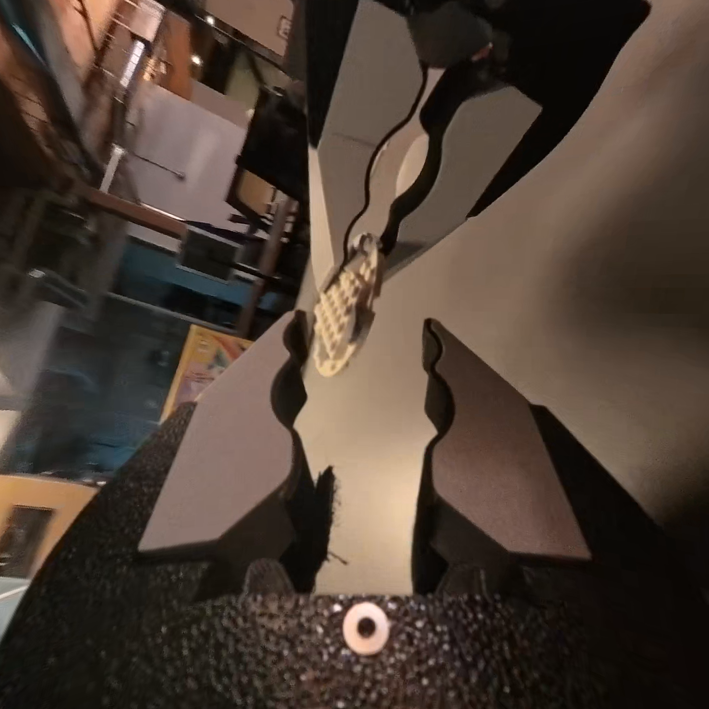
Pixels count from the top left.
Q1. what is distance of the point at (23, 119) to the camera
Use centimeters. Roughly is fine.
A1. Approx. 354 centimeters.

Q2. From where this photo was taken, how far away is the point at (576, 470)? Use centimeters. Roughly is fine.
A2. Approx. 8 centimeters.

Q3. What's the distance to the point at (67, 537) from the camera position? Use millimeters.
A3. Approx. 64 millimeters.

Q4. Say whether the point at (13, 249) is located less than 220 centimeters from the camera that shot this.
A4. No.

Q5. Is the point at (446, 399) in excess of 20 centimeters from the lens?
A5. No.

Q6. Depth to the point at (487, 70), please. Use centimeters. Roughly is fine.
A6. Approx. 13 centimeters.

